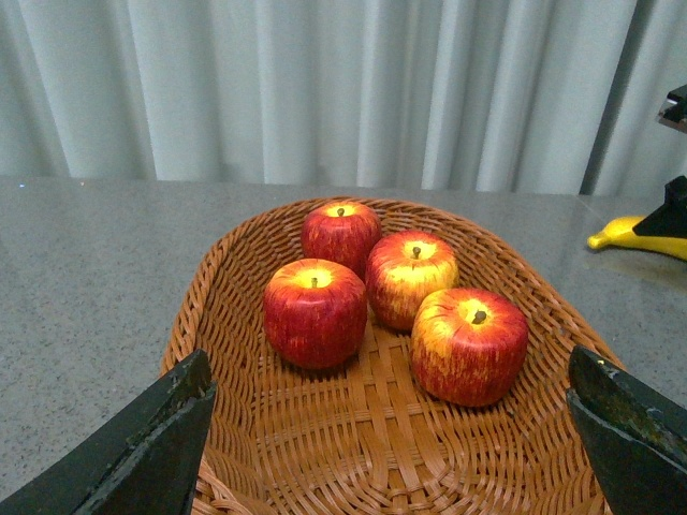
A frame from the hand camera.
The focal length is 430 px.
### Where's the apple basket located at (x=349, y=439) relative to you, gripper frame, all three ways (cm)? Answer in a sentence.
The apple basket is 0.5 cm to the left, 14.2 cm down and 8.6 cm forward.

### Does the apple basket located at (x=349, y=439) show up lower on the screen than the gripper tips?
Yes.

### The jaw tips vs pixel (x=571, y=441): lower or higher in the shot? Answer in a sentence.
The jaw tips are higher in the shot.

